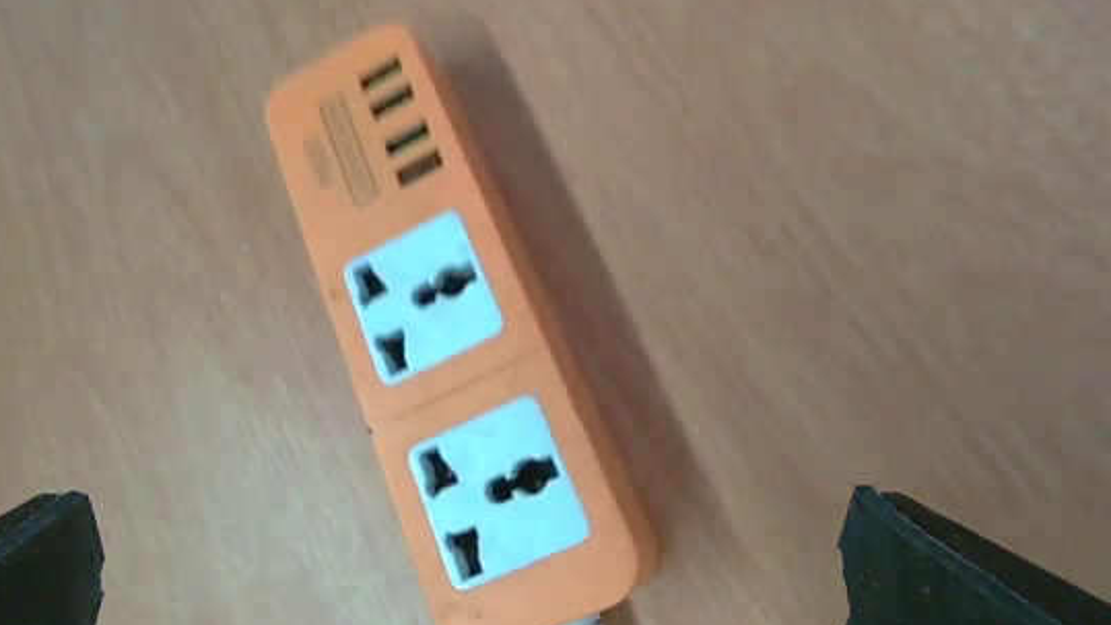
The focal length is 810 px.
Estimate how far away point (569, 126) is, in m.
0.232
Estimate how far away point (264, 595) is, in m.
0.224
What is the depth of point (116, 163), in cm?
28.2
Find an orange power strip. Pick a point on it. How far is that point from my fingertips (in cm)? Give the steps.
Where the fingertips would meet: pixel (467, 537), depth ≈ 9.5 cm
Orange power strip: pixel (524, 524), depth ≈ 17.6 cm
Ahead = object depth − fingertip depth = 17.6 − 9.5 = 8.1 cm
Right of the fingertips ≈ 1.3 cm
Down from the fingertips ≈ 2.6 cm
Straight-line distance = √(ahead² + right² + down²) = √(8.1² + 1.3² + 2.6²) = 8.6 cm
